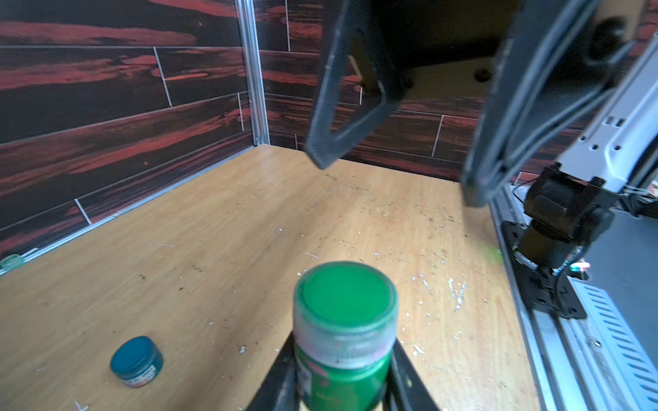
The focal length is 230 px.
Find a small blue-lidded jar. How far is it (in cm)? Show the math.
Pixel: (135, 364)
Edges: (122, 344), (152, 379)
Size in the image = √((152 − 122)² + (379 − 344)²) = 46 px
Physical size ≈ 4.3 cm
Distance = focal length × physical size / size in the image = 230 × 4.3 / 46 = 21.5 cm
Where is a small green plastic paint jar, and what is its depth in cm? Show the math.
Pixel: (345, 303)
Edges: (294, 335), (395, 337)
Size in the image = √((395 − 294)² + (337 − 335)²) = 101 px
Physical size ≈ 2.9 cm
Distance = focal length × physical size / size in the image = 230 × 2.9 / 101 = 6.6 cm
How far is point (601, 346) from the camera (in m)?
0.279
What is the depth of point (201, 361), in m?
0.250
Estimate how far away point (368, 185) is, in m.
0.588
